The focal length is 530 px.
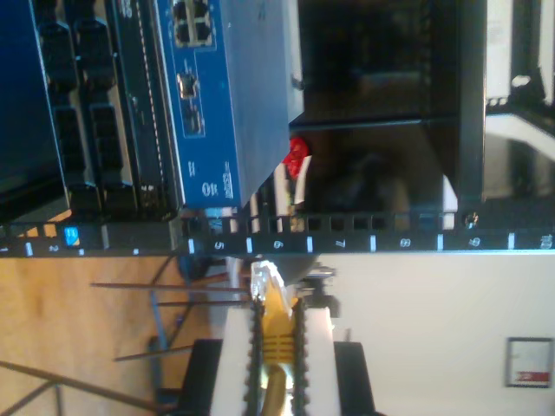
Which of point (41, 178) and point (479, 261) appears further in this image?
point (479, 261)

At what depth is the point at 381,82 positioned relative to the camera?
3.384ft

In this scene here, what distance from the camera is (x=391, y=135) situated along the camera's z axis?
264.6 centimetres

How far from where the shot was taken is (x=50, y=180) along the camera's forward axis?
585 millimetres

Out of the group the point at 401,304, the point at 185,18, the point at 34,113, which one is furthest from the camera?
the point at 401,304

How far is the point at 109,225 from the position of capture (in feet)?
1.233

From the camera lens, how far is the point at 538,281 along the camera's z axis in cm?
285.3

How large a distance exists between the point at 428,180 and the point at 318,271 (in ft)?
2.404

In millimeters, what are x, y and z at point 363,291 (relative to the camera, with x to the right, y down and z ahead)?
(460, 498, 3045)

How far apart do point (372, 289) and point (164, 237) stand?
9.063 ft

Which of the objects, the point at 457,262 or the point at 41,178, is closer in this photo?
the point at 41,178

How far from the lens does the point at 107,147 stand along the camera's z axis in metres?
0.372

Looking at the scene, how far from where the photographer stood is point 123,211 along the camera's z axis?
1.267 feet

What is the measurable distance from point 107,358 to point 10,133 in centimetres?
184.4

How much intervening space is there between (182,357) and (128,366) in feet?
2.137

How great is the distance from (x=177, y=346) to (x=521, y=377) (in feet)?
6.474

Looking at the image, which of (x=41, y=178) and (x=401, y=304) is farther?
(x=401, y=304)

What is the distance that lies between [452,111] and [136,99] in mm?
217

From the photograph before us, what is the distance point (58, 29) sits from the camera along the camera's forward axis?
358 millimetres

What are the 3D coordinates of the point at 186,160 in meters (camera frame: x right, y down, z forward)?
(-0.070, -0.032, 0.382)

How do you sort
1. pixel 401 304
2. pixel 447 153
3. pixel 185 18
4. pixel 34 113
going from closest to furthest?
pixel 185 18, pixel 447 153, pixel 34 113, pixel 401 304

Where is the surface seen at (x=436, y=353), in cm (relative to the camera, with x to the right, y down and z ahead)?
(89.3, 86.5, 310.8)

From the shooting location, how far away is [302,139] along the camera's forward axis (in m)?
2.726
